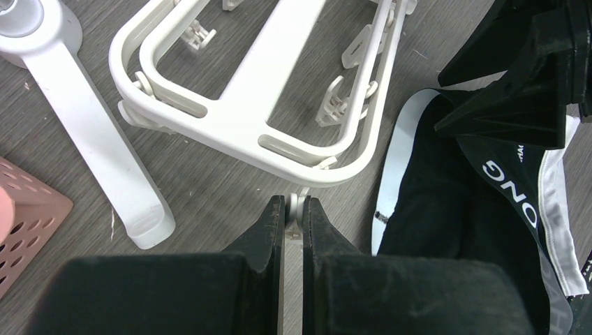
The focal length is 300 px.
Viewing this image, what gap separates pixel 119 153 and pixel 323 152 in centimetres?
15.8

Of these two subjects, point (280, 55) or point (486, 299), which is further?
point (280, 55)

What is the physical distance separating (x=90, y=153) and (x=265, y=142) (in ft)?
0.48

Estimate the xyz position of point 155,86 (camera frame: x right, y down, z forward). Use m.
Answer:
(-0.062, -0.036, 0.132)

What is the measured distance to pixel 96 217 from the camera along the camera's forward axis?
0.739 ft

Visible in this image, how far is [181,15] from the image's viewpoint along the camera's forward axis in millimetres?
144

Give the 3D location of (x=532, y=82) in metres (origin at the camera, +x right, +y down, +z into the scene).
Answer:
(0.128, -0.047, 0.162)

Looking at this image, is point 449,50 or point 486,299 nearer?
point 486,299

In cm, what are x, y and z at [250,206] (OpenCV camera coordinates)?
(-3.7, 3.1, 24.8)

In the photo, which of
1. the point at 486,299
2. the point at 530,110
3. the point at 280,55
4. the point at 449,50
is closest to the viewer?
the point at 486,299

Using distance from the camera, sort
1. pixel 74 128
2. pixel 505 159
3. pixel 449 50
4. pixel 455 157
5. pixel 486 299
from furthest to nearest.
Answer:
pixel 449 50 → pixel 455 157 → pixel 505 159 → pixel 74 128 → pixel 486 299

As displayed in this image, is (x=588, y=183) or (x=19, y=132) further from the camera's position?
(x=588, y=183)

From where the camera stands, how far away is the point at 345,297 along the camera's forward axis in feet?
0.10

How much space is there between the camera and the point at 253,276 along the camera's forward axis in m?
0.04

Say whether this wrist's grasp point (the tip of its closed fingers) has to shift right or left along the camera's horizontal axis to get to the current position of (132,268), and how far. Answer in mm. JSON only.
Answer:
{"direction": "left", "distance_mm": 16}

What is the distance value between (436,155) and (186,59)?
237 millimetres

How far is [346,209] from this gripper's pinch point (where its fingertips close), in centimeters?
12.4

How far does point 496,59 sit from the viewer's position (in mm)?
230

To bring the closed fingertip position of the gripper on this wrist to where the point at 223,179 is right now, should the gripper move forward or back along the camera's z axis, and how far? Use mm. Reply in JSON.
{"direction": "forward", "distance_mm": 97}

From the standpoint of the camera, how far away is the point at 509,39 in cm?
21.1

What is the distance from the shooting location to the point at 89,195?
0.742 feet

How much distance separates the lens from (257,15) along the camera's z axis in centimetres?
26.7

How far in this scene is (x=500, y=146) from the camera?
0.868 feet

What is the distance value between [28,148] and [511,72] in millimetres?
328

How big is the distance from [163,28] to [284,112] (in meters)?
0.13

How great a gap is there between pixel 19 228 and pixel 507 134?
319 millimetres

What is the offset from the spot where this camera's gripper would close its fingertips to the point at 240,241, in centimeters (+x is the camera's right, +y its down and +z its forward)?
(-1.4, 0.3, -6.0)
